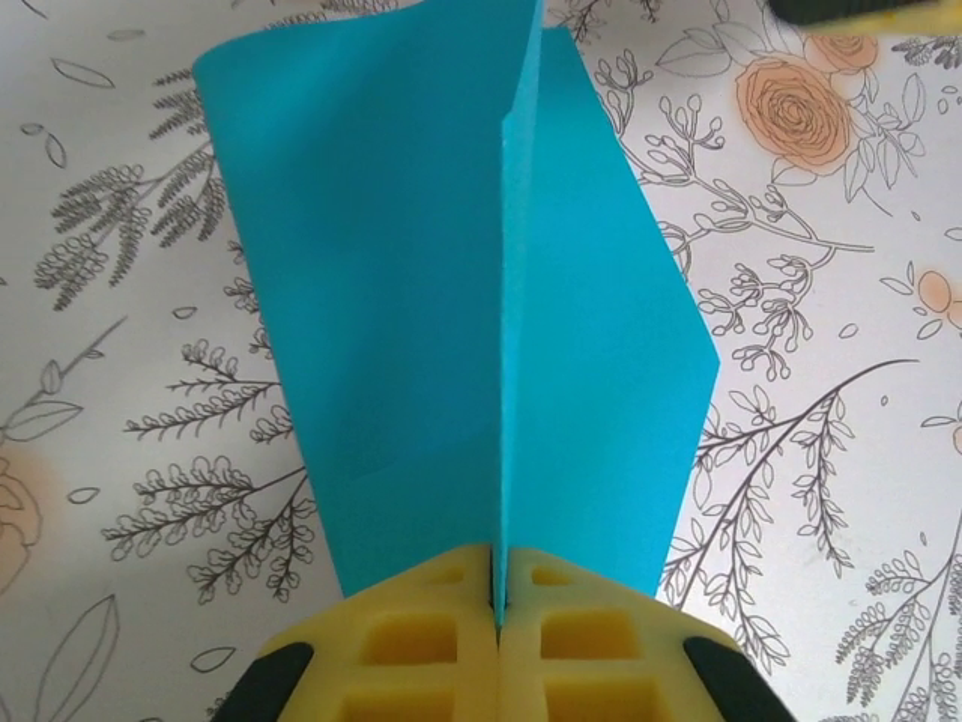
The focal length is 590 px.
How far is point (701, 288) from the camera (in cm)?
14.6
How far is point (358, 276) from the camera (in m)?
0.125
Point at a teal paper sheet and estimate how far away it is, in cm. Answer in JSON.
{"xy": [489, 337], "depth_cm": 12.5}
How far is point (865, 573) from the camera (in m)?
0.135
